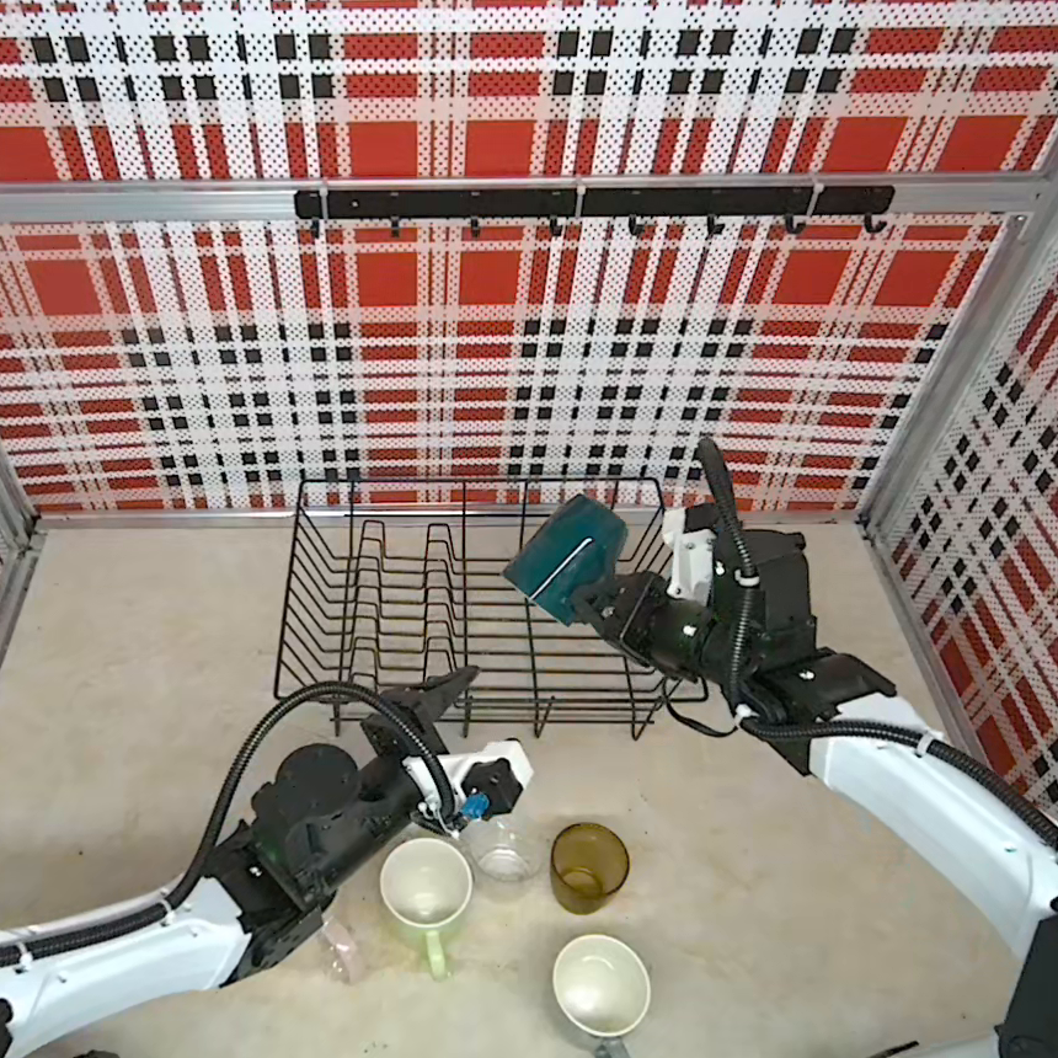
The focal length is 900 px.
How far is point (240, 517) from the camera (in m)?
1.307
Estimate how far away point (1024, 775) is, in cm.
98.7
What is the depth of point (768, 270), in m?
1.001
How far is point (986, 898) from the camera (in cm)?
49.1
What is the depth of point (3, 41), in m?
0.813
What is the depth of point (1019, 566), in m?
0.992
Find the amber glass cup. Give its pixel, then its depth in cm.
(589, 864), 90.1 cm
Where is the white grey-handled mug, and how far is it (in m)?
(602, 986), 0.851 m
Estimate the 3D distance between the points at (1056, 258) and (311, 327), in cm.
79.7
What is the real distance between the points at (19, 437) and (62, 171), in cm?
38.0
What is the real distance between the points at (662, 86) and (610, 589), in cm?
47.9
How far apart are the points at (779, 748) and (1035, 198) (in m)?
0.692
